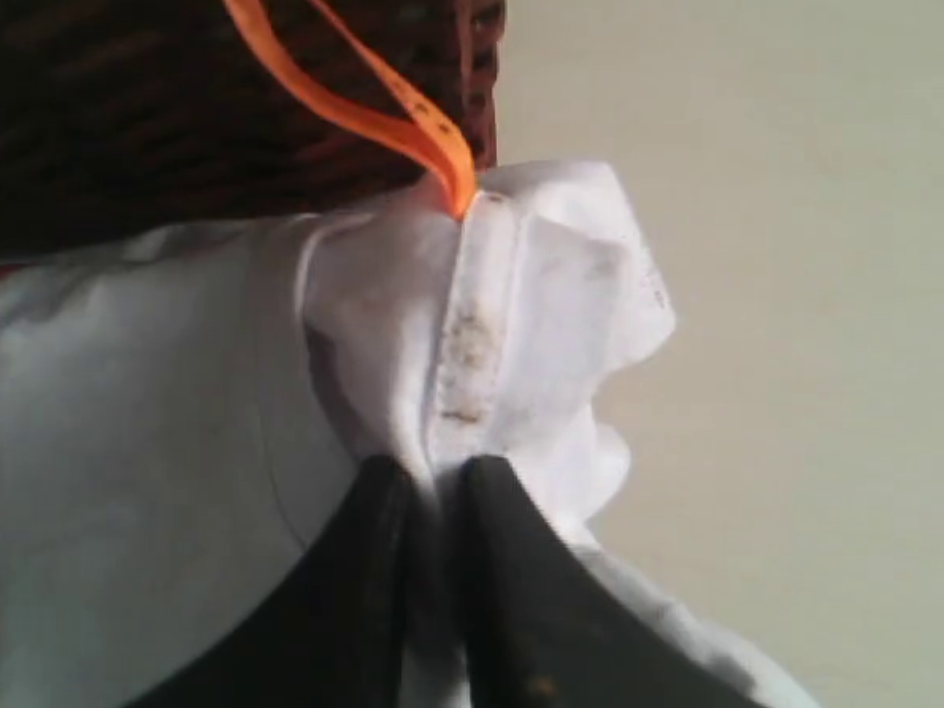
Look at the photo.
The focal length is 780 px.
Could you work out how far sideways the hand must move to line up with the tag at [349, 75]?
Left by 17 millimetres
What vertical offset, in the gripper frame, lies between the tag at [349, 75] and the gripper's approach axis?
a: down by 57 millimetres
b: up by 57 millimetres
b
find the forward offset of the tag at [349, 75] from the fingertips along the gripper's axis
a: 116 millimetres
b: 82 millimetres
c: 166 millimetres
b
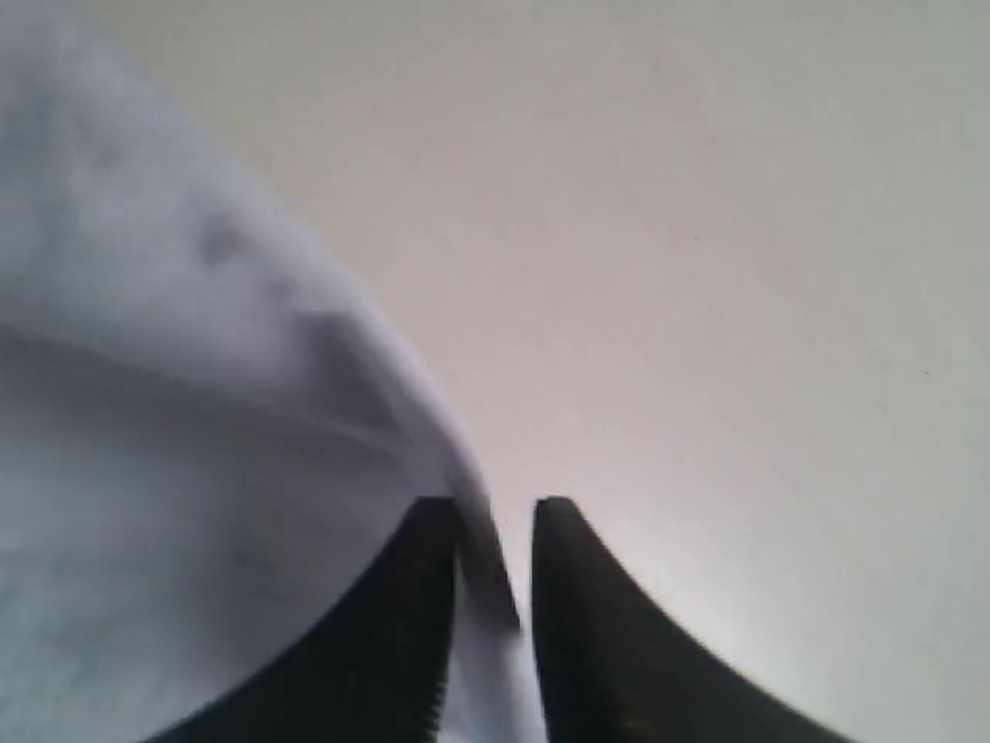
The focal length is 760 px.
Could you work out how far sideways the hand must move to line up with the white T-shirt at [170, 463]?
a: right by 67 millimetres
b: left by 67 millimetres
b
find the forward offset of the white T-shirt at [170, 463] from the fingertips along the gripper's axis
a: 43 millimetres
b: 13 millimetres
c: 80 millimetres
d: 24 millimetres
a
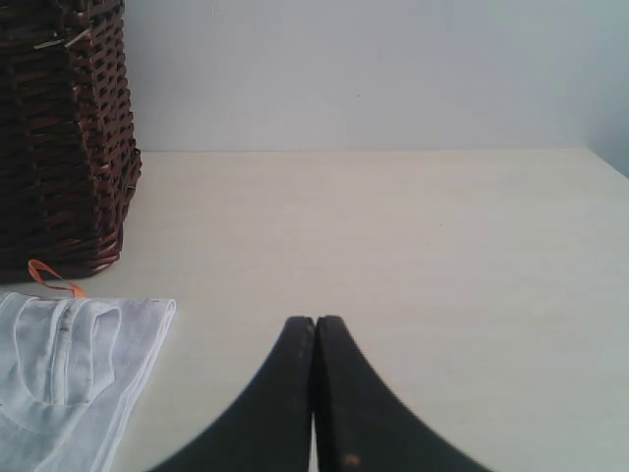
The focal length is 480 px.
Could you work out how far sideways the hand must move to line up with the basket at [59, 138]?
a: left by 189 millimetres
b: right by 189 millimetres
a
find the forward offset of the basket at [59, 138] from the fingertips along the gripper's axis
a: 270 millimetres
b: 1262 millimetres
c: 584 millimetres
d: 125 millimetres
a
